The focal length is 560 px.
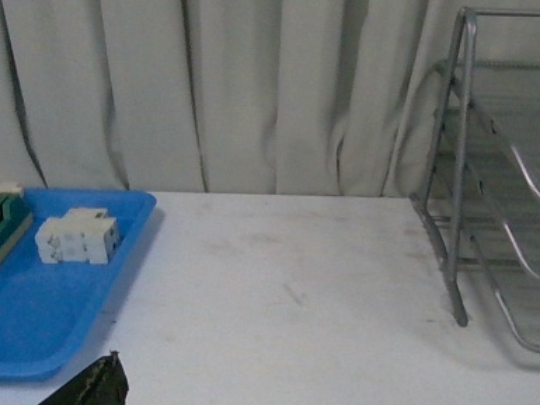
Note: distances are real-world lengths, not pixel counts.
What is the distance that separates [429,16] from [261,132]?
245 millimetres

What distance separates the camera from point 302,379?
0.46 meters

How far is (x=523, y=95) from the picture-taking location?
0.67 meters

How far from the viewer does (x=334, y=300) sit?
56.2 centimetres

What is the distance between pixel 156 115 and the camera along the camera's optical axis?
72.1cm

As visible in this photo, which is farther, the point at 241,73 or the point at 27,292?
the point at 241,73

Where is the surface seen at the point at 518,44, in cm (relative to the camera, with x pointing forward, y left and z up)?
(64.2, -28.5, 18.1)

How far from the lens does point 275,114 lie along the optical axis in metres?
0.72

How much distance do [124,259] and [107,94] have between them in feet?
0.77

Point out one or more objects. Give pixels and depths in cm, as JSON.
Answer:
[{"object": "white circuit breaker", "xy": [77, 237], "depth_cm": 61.6}, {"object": "rack", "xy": [456, 167], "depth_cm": 53.8}]

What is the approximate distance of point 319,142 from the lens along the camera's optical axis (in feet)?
2.35

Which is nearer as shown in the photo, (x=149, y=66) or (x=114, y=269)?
(x=114, y=269)

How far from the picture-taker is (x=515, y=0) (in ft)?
2.02

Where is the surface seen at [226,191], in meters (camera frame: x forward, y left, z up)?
(0.784, 0.060, 0.015)

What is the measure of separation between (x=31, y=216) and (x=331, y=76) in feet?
1.33

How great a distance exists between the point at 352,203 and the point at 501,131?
330mm

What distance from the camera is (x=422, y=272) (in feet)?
1.99
